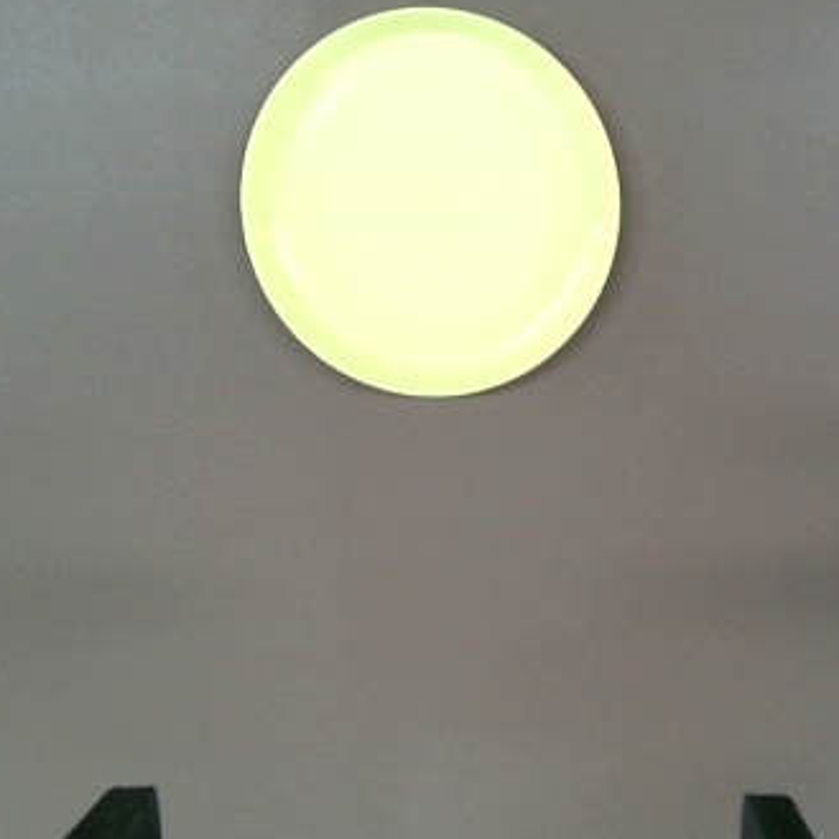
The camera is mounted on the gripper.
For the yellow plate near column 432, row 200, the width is 18.7 cm.
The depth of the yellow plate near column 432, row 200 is 49.5 cm.
